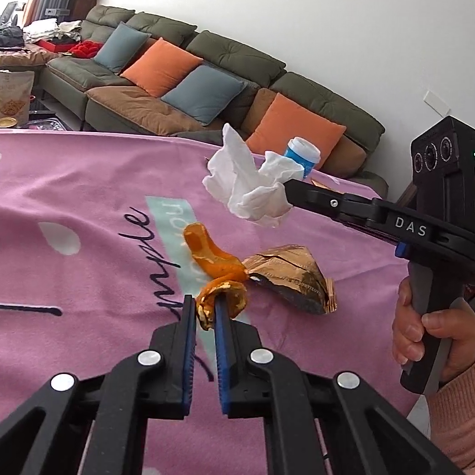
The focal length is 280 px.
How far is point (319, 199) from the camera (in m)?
0.177
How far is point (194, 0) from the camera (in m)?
1.707
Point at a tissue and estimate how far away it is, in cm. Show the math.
Pixel: (248, 185)
Opposite edges: (210, 158), (287, 200)
Size in pixels = √((287 − 210)² + (200 − 158)²) = 88 px
Physical size ≈ 6.0 cm
Depth = focal length × physical size / size in pixels = 280 × 6.0 / 88 = 19.1 cm
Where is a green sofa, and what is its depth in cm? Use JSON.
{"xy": [222, 73], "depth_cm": 145.5}
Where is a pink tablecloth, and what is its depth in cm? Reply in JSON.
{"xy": [17, 220], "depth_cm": 17.7}
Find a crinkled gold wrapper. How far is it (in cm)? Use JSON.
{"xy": [291, 277], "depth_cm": 22.8}
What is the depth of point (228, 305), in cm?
12.0
